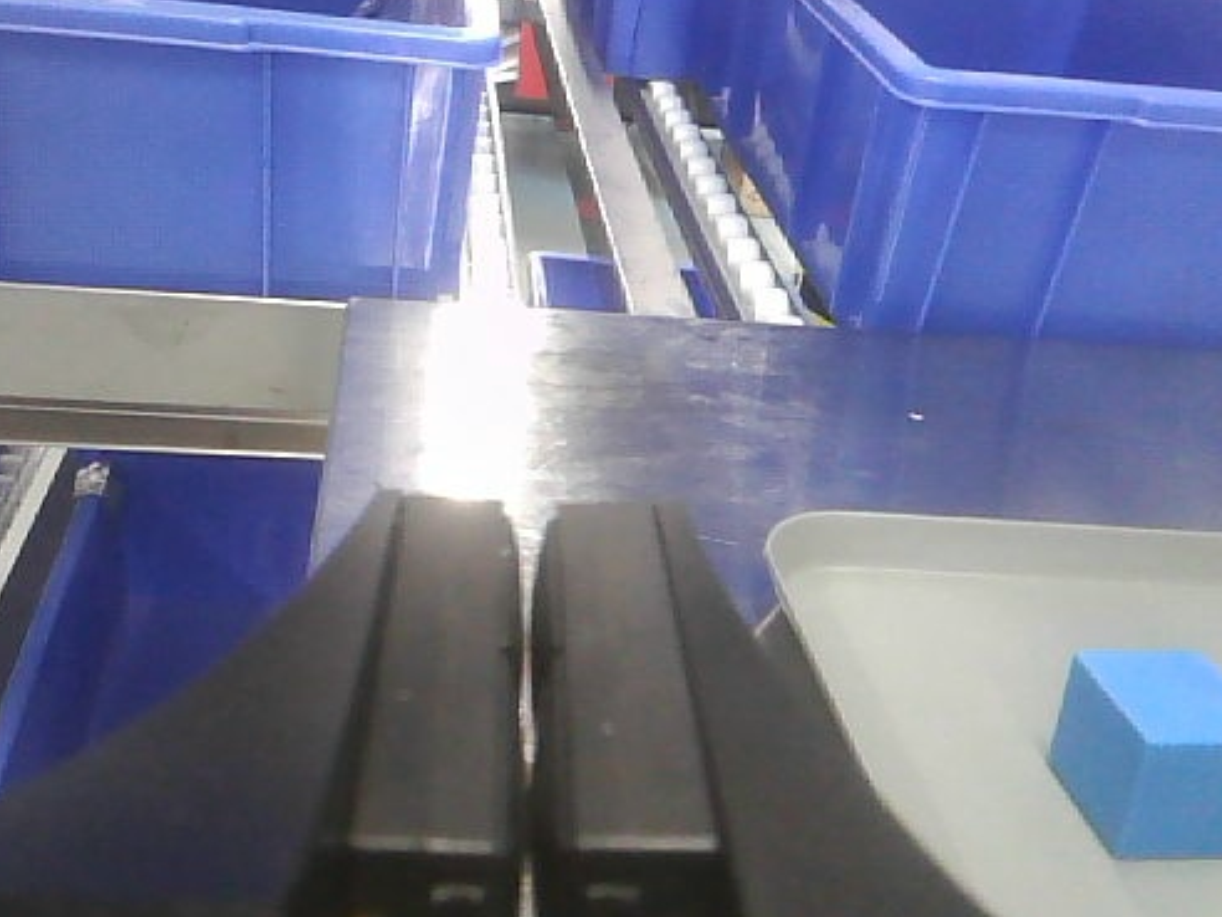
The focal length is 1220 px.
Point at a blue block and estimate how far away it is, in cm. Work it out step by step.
Pixel: (1171, 751)
Edge pixels: (1166, 652), (1166, 858)
Size in pixels = 858 - 652 = 206 px
Real size ~ 5.0 cm
Depth = focal length * real size / size in pixels = 1220 * 5.0 / 206 = 29.6 cm
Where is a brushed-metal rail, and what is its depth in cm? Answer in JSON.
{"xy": [33, 359], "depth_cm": 64.7}
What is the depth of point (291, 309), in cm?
63.6
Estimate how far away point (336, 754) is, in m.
0.07
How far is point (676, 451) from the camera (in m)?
0.50
